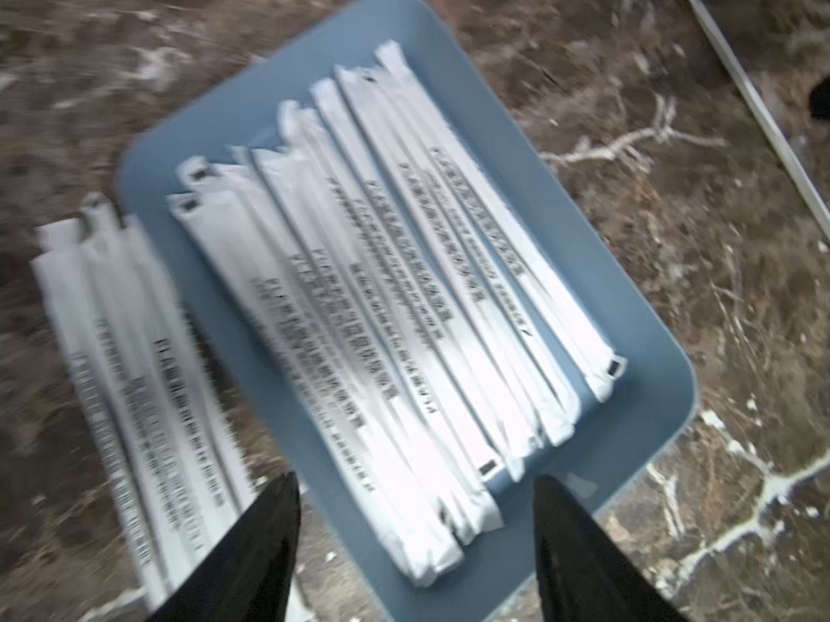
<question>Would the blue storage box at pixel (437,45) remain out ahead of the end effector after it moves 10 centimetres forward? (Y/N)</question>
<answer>Y</answer>
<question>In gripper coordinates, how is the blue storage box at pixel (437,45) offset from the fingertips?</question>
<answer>Go 18 millimetres right, 104 millimetres up and 183 millimetres forward.</answer>
